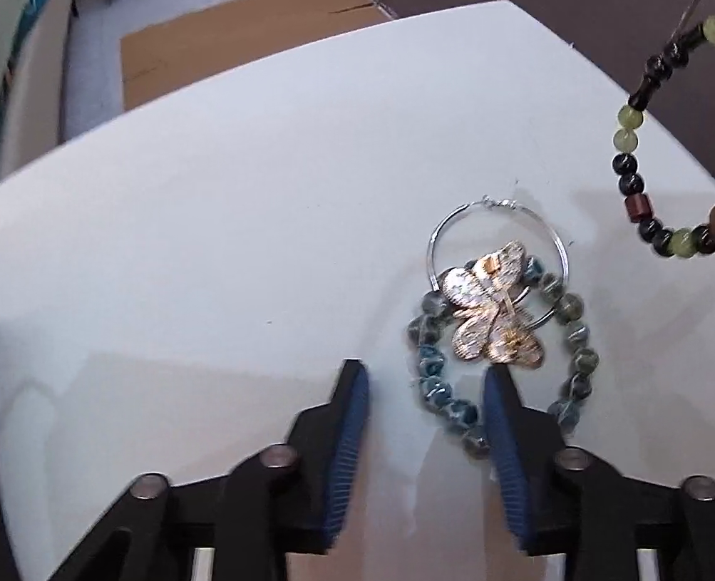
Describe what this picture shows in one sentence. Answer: A black gripper with blue-lined fingers reaches over a white table holding beaded jewelry, a silver-coloured hoop and a shiny butterfly-shaped piece.
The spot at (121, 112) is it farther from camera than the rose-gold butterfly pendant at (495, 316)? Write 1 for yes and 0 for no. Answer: 1
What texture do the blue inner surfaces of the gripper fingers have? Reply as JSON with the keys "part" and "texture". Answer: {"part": "blue inner surfaces of the gripper fingers", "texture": "ridged"}
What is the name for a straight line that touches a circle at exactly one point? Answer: It is called a tangent.
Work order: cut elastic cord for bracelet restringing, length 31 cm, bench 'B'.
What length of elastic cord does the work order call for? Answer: 31 cm
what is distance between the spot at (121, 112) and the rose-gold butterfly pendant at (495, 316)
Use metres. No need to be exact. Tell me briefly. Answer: Just about 0.96 metres.
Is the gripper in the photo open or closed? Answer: The gripper is open, with a gap between its two fingers.
